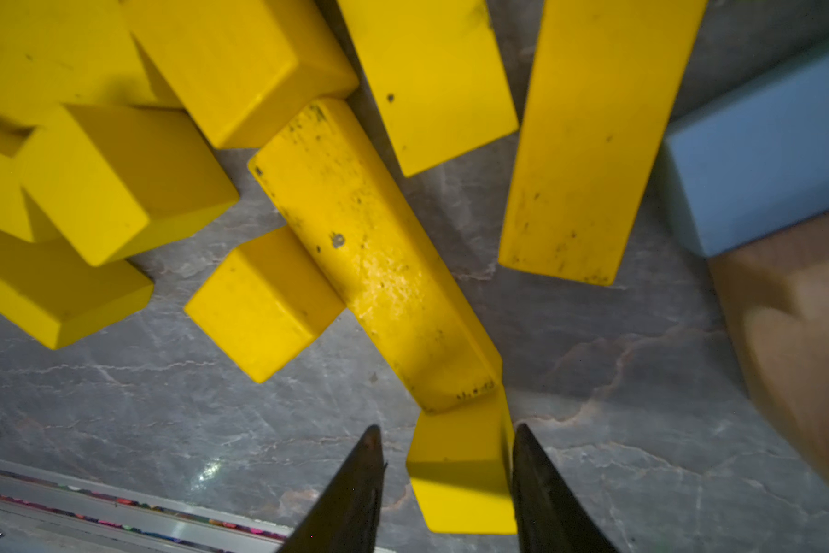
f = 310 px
After rotating the frame by 180°, which direction from the blue block at column 775, row 144, right or left, would you look to find the long yellow bar at column 373, row 259?
A) right B) left

A)

Would a robot be mistaken if it reported that the small yellow block at column 460, row 474 appears left of the blue block at column 775, row 144 in the camera image?
A) yes B) no

B)

If the photo is revealed on screen with a downward wipe, which of the blue block at column 775, row 144 or the small yellow block at column 460, row 474 shows up first?
A) the blue block B) the small yellow block

A)

Scrolling through this picture from its lower end, which of the long yellow bar at column 373, row 259 or the blue block at column 775, row 144 do you come across first?
A) the long yellow bar B) the blue block

A)

